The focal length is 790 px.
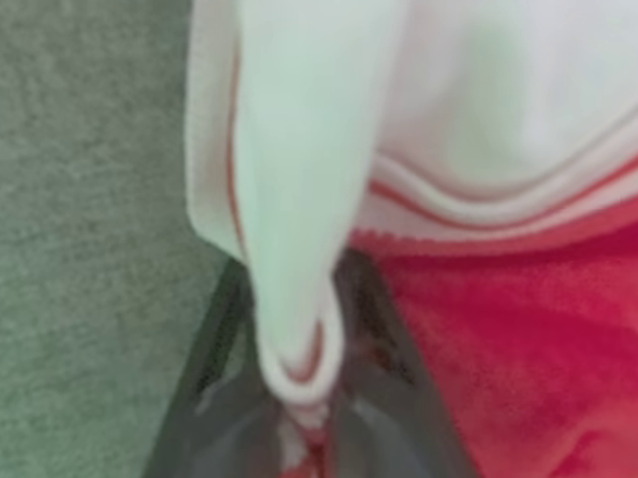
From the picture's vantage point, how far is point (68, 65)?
85 millimetres

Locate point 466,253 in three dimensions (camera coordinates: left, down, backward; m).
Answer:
(-0.018, 0.002, -0.099)

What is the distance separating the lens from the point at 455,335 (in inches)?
4.02

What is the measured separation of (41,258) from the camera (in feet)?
0.303

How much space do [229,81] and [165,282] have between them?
26 mm

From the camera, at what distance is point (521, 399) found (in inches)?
4.08

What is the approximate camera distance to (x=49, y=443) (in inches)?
3.98

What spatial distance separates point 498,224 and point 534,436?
2.8cm

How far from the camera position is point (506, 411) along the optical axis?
10.3cm

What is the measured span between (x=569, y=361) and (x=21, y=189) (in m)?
0.070

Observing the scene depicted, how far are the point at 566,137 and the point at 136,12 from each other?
0.052 metres

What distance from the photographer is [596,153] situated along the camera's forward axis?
0.315 feet

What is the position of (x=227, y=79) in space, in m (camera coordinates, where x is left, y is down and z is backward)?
(0.010, -0.017, -0.085)

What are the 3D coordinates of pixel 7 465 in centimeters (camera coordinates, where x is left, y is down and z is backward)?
(3.8, 2.8, -10.1)

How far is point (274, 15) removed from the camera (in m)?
0.081

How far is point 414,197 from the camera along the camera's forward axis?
0.308 ft

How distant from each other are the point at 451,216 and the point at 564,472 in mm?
41

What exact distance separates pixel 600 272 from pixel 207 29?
0.190 feet
